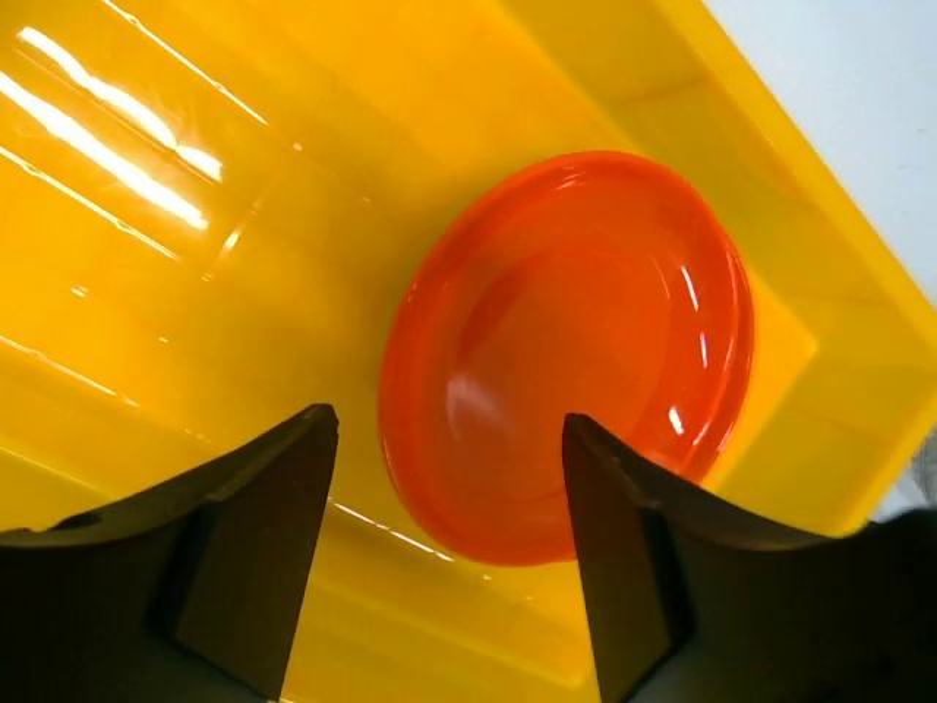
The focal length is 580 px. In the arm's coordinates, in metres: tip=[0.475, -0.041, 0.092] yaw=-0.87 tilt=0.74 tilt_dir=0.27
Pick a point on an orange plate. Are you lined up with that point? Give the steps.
Orange plate: at (587, 289)
Where the gripper would land if lowered straight down: (405, 381)
Offset right in the image ≈ 0.074 m
Offset up in the image ≈ 0.026 m
Image right, in the arm's axes = (cos(yaw), sin(yaw)) = (cos(-0.87), sin(-0.87)) = (0.645, -0.764)
Image up, in the arm's axes = (-sin(yaw), cos(yaw)) = (0.764, 0.645)
Move = offset right × image right + offset up × image up = 0.074 × (0.645, -0.764) + 0.026 × (0.764, 0.645) = (0.068, -0.040) m
New position = tip + move = (0.475, -0.041) + (0.068, -0.040) = (0.543, -0.081) m
Length of the move = √(0.068² + (-0.040)²) = 0.079 m
Lined up (within 0.02 m)? 0.079 ≥ 0.02, so no
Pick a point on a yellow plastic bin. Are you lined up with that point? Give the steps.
Yellow plastic bin: at (236, 175)
Where the gripper would land if lowered straight down: (405, 381)
Offset right in the image ≈ -0.047 m
Offset up in the image ≈ 0.066 m
Image right, in the arm's axes = (cos(yaw), sin(yaw)) = (cos(-0.87), sin(-0.87)) = (0.645, -0.764)
Image up, in the arm's axes = (-sin(yaw), cos(yaw)) = (0.764, 0.645)
Move = offset right × image right + offset up × image up = -0.047 × (0.645, -0.764) + 0.066 × (0.764, 0.645) = (0.020, 0.078) m
New position = tip + move = (0.475, -0.041) + (0.020, 0.078) = (0.495, 0.037) m
Length of the move = √(0.020² + 0.078²) = 0.081 m
Lined up (within 0.02 m)? 0.081 ≥ 0.02, so no
